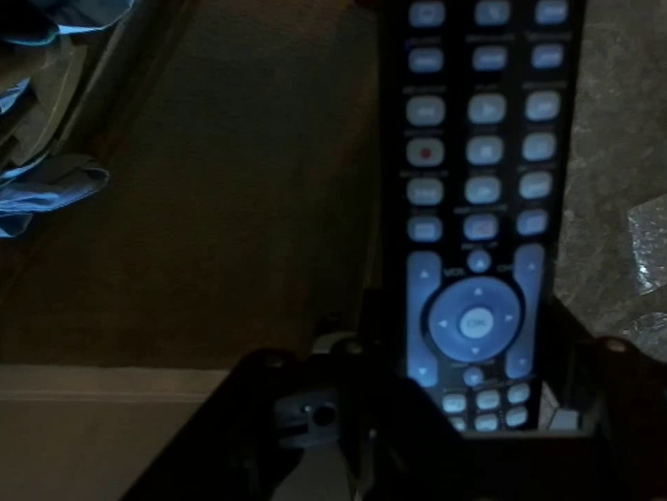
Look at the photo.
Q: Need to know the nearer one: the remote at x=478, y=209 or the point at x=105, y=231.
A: The remote at x=478, y=209
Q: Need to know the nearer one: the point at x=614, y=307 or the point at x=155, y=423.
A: The point at x=614, y=307
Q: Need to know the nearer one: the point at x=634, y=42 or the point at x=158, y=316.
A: The point at x=634, y=42
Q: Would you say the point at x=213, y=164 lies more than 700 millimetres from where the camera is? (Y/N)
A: Y
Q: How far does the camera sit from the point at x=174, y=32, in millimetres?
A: Approx. 835 millimetres
